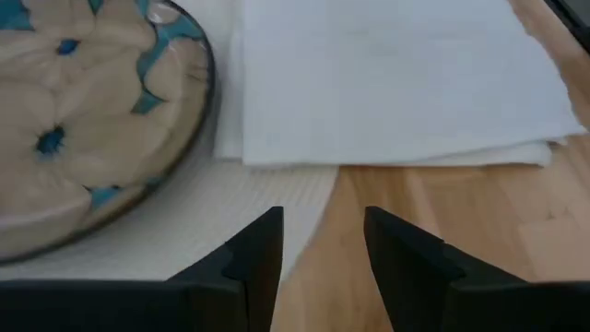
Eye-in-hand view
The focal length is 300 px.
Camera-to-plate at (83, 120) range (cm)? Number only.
18.9

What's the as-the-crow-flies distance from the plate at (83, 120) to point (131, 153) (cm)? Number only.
4.7

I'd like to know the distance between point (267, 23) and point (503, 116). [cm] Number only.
19.6

